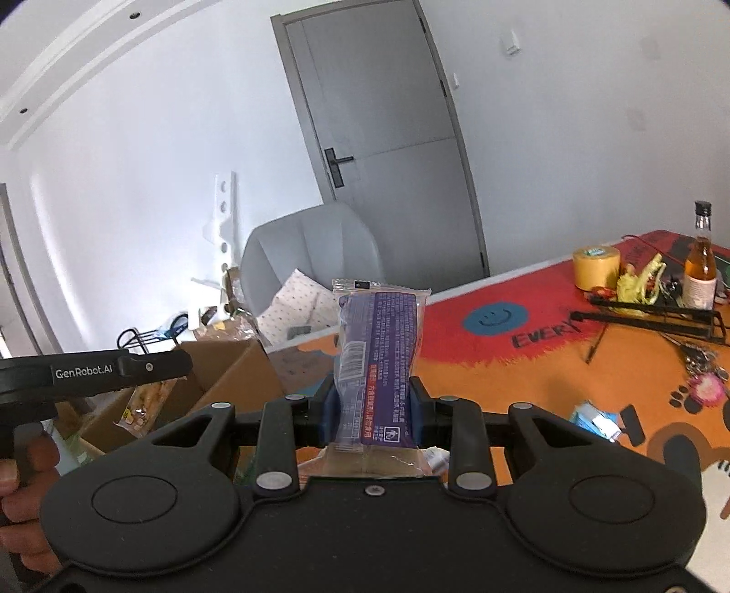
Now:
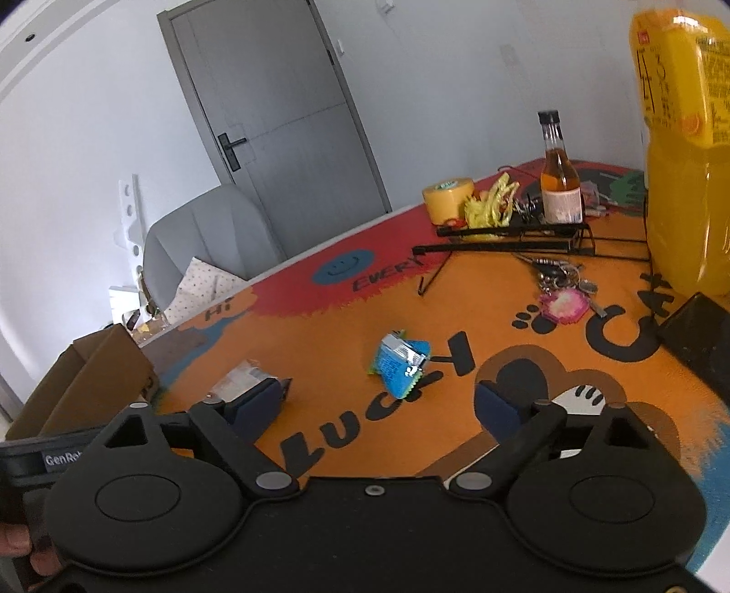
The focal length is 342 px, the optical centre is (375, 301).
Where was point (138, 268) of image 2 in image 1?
[223, 266]
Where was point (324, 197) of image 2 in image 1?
[423, 229]
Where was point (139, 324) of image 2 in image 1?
[214, 320]
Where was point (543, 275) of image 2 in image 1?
[689, 358]
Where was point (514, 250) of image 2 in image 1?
[661, 330]
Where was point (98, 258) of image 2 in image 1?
[182, 247]
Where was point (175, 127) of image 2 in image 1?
[281, 133]
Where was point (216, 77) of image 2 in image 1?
[327, 90]
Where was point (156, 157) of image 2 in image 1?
[258, 159]
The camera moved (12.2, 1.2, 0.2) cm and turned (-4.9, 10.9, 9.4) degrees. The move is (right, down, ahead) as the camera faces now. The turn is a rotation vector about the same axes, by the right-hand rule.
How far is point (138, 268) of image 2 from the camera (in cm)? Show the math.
Same point in image 1: (223, 266)
Lens distortion: too large to triangulate
Depth by eye: about 158.7 cm
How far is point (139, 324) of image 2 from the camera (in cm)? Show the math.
Same point in image 1: (214, 320)
Lens distortion: too large to triangulate
Depth by eye: about 161.6 cm
